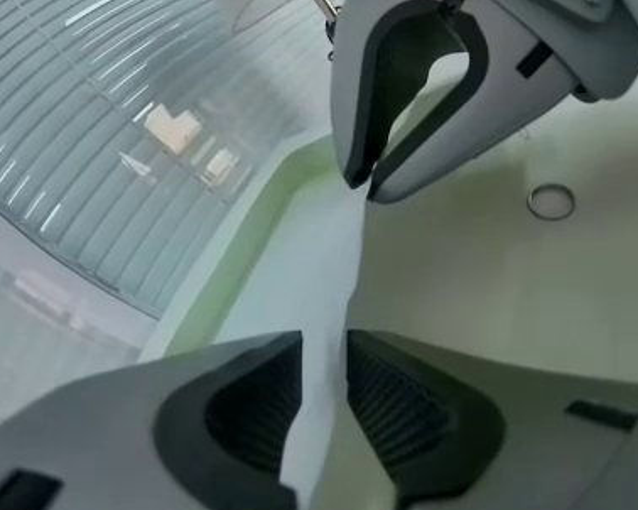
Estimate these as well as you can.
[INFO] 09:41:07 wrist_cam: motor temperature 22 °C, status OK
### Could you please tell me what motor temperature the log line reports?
The log line reports a motor temperature of 22 °C.

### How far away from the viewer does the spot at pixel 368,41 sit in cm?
Approx. 7.9 centimeters

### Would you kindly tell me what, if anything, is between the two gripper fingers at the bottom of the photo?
Nothing is gripped between them

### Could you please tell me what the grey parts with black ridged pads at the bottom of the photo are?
They are the fingers of a gripper.

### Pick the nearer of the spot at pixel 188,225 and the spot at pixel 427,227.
The spot at pixel 427,227

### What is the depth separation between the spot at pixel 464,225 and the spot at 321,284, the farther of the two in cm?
Approx. 3.8 centimeters

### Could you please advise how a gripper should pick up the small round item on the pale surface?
Gently, by its rim

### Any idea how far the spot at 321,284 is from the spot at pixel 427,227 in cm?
Approx. 7.8 centimeters

